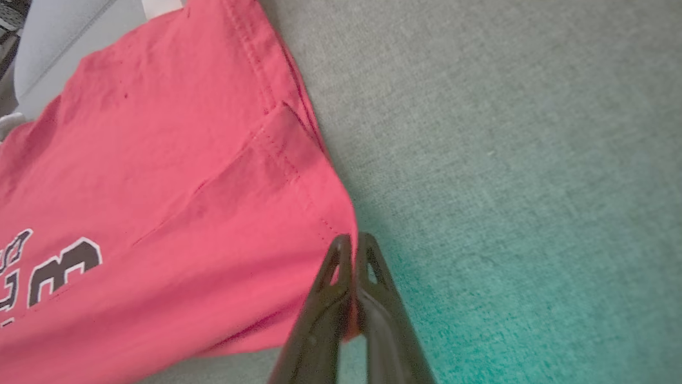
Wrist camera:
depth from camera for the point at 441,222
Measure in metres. The depth is 0.110 metres.
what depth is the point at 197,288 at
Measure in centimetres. I'd say 13.4 centimetres.
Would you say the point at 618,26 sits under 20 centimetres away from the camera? Yes.
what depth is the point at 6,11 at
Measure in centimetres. Approximately 234.2 centimetres.
